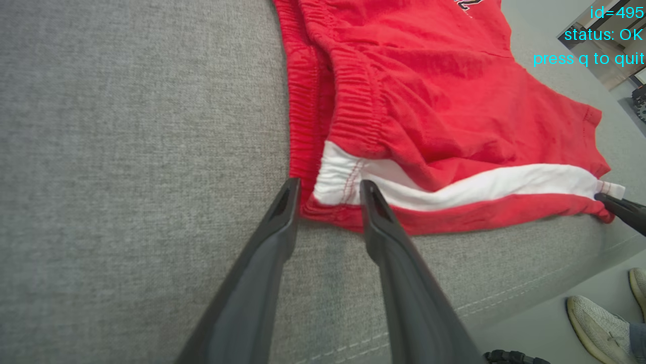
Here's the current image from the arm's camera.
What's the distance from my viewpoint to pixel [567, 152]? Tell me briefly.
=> The depth is 19.6 centimetres.
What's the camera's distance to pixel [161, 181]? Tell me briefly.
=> That's 9.5 centimetres.
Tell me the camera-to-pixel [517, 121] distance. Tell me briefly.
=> 18.4 centimetres from the camera.
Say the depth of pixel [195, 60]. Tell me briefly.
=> It's 11.9 centimetres away.
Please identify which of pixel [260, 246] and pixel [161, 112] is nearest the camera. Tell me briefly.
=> I'd say pixel [260, 246].
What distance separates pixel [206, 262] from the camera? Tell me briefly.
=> 9.3 centimetres.
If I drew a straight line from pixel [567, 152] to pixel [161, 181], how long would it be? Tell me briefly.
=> My estimate is 28.5 centimetres.
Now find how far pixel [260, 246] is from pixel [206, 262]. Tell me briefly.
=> Approximately 3.6 centimetres.
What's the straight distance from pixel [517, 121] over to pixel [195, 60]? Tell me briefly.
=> Around 22.1 centimetres.
